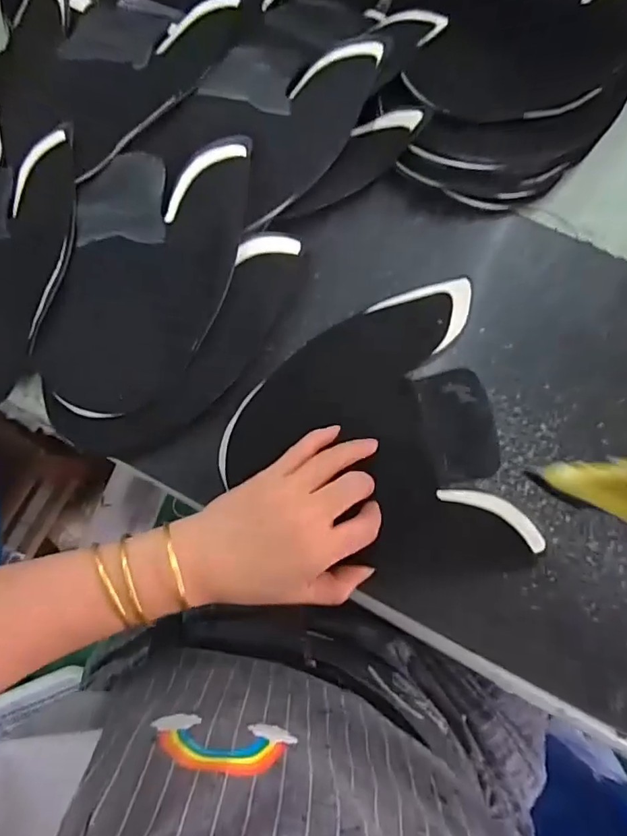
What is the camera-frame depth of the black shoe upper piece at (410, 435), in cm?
35.1
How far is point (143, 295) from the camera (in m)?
0.360
